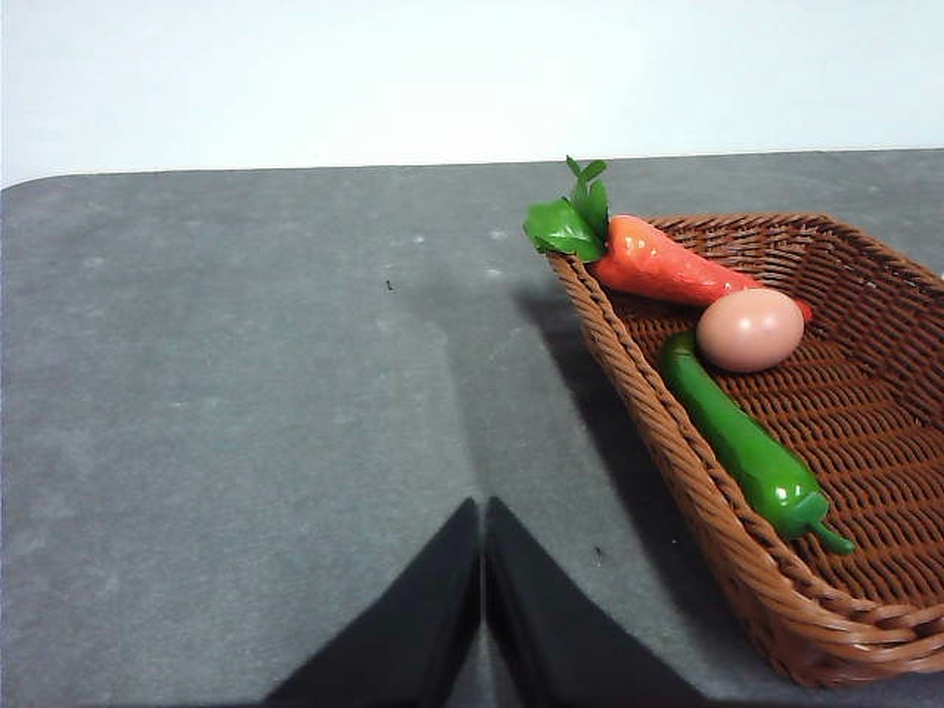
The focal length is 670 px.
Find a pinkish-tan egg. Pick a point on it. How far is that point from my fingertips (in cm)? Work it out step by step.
Where the fingertips would meet: at (488, 515), depth ≈ 12.3 cm
Pinkish-tan egg: at (751, 329), depth ≈ 34.6 cm
Forward = object depth - fingertip depth = 34.6 - 12.3 = 22.3 cm
Right of the fingertips ≈ 13.7 cm
Down from the fingertips ≈ -4.3 cm
Straight-line distance = √(forward² + right² + down²) = √(22.3² + 13.7² + (-4.3)²) = 26.5 cm
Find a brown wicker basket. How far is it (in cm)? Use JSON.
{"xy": [826, 428], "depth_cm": 33.0}
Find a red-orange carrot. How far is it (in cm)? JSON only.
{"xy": [671, 266], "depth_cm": 37.3}
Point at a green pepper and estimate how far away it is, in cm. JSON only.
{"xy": [745, 444], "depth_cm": 27.4}
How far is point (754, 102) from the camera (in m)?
0.744
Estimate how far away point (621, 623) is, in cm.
24.8
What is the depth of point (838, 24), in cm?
70.9
